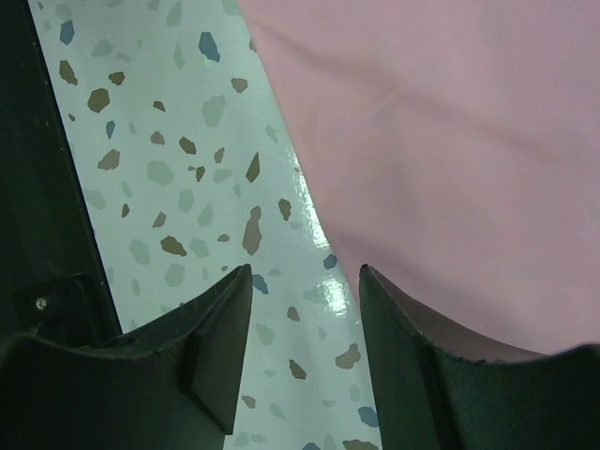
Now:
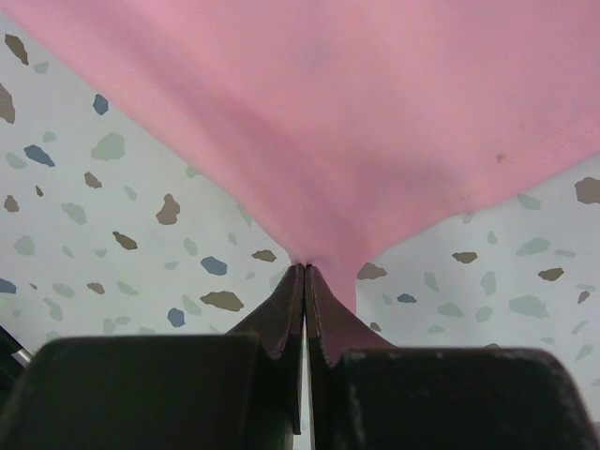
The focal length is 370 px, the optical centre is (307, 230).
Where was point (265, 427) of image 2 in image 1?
on the gripper
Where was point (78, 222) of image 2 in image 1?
[263, 342]
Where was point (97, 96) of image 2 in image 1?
[331, 255]
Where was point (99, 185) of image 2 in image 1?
[298, 319]
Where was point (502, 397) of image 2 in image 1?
on the gripper
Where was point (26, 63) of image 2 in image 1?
[287, 220]
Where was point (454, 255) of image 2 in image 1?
out of view
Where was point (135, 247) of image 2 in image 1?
[303, 377]
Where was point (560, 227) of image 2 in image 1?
out of view
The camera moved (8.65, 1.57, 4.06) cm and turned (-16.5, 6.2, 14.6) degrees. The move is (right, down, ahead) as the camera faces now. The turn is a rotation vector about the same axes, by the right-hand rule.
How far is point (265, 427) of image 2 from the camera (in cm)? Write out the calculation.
In image 1: it moves with the camera, so can't triangulate
Depth ≈ 5.2 cm
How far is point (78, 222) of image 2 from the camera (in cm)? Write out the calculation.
In image 1: (263, 342)
Lens distortion: small
Without the rotation = (263, 342) rotated by (16.5, -6.2, -14.6) degrees = (241, 246)
Disparity in x = 241 - 78 = 163 px
Pixels from centre = 241 - 307 = -66 px
Depth = (focal length × move right - pixels from centre × move ahead) / disparity = (370 × 8.65 - (-66) × 4.06) / 163 = (3200.5 - (-267.96)) / 163 = 3468.46 / 163 = 21.3 cm
